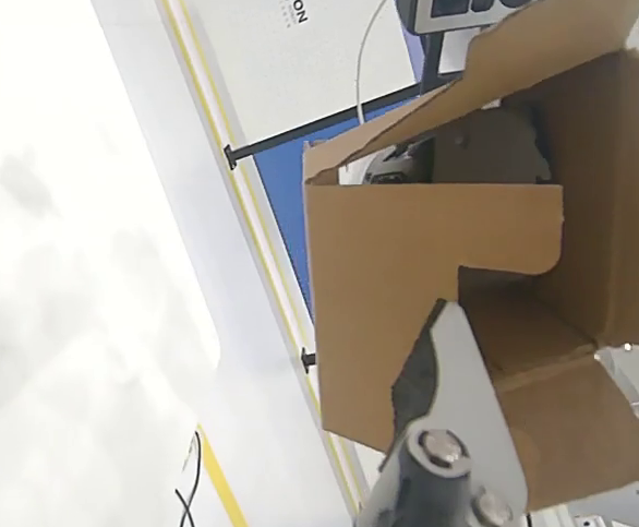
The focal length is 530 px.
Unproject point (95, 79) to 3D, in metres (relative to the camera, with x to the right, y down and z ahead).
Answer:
(-0.223, -0.192, 0.502)

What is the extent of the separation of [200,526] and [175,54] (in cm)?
224.2

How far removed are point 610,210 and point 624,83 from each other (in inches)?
1.22

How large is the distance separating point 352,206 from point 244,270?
9.147ft

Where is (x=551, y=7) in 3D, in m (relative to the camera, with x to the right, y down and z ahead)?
(0.043, -0.048, 0.112)

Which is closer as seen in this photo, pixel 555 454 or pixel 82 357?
pixel 555 454

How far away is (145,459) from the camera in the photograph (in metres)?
0.444

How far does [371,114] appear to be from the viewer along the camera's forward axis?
9.846 feet

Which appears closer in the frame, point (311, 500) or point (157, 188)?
point (157, 188)

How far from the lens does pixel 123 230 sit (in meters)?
0.494

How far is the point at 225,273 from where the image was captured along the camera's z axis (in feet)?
8.502

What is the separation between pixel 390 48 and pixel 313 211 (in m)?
2.944

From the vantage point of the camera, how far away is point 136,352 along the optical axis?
0.469 m

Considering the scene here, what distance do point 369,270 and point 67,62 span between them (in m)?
0.436

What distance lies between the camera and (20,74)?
1.230 ft

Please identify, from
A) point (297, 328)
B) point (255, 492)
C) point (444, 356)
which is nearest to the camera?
point (444, 356)

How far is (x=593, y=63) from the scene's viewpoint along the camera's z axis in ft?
0.500

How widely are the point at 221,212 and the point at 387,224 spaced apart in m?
2.696

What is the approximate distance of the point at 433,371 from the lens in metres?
0.109

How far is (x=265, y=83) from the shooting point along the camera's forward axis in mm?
2975

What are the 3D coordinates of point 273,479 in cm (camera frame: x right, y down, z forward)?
(-20.7, 103.6, 251.2)

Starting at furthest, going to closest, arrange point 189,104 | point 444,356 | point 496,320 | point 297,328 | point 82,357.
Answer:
1. point 297,328
2. point 189,104
3. point 82,357
4. point 496,320
5. point 444,356

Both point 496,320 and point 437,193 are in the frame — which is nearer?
point 437,193
